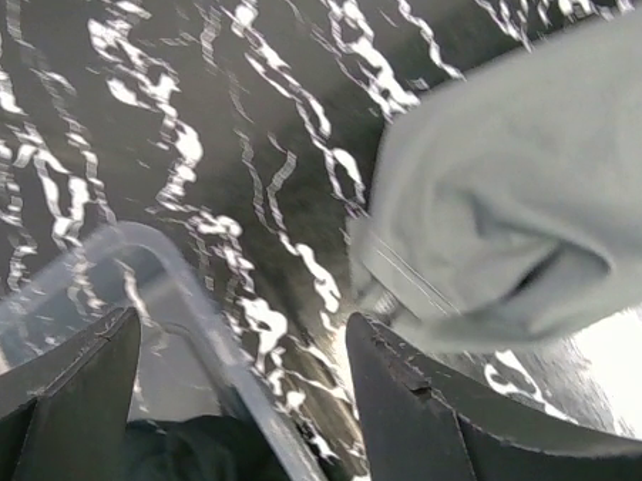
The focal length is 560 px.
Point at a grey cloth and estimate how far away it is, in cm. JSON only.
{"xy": [537, 201], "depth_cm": 34.4}
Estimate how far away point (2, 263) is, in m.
0.495
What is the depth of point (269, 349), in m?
0.420
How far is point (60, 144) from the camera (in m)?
0.474
